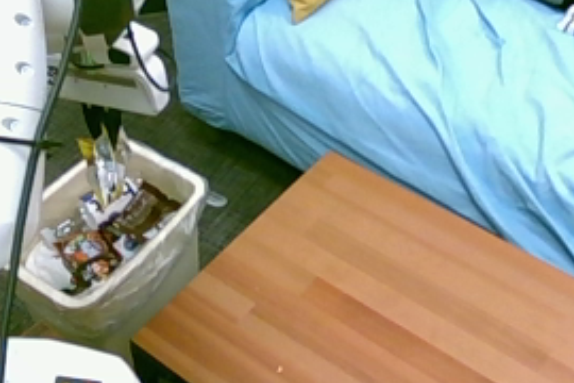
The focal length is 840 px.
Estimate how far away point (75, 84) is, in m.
1.161
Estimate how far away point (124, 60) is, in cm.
108.7
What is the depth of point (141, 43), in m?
1.103
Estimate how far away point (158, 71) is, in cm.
112.3
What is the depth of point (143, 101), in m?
1.136
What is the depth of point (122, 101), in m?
1.149
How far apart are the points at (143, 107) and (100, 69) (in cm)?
7.6
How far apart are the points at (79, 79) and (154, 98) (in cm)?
11.5
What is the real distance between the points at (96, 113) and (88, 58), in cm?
11.4
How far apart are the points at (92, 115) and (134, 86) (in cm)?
10.3
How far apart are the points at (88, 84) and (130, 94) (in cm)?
6.5
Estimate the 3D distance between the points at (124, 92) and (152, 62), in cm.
5.8
